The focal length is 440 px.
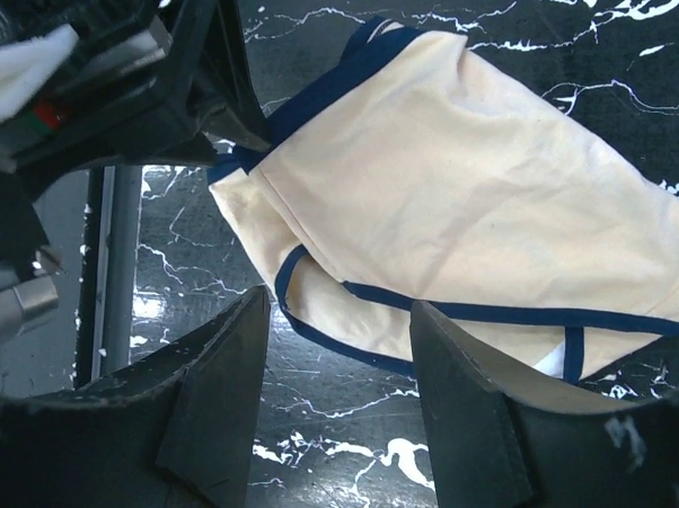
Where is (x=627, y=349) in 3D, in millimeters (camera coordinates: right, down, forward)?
(130, 43, 198)

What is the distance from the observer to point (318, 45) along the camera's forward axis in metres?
0.260

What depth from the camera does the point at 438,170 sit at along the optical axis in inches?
8.45

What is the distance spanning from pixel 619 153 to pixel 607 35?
60 mm

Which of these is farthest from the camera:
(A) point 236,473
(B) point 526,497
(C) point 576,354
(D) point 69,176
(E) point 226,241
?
(D) point 69,176

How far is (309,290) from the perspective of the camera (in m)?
0.242

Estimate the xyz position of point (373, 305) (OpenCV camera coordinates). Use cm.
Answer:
(1.8, 2.8, 23.5)

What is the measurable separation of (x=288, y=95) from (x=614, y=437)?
25.4 cm

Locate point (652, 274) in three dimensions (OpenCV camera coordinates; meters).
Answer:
(0.135, 0.009, 0.188)

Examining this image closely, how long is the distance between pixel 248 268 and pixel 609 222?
0.618ft

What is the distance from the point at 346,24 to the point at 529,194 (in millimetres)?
145

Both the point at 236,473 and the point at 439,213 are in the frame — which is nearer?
the point at 236,473

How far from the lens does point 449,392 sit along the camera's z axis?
9.8cm

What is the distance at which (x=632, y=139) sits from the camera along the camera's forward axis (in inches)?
8.16

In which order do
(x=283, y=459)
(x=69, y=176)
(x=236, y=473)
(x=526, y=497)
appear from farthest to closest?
(x=69, y=176) > (x=283, y=459) > (x=236, y=473) > (x=526, y=497)

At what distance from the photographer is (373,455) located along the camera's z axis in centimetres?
23.3

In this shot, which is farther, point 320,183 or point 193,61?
point 320,183

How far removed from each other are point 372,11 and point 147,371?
0.780 ft

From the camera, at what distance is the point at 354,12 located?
10.01 inches

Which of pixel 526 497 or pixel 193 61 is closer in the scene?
pixel 526 497

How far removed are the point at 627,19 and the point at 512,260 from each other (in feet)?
0.426

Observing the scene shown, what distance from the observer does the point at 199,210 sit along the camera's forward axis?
0.276 m

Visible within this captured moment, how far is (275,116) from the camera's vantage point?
0.771 ft
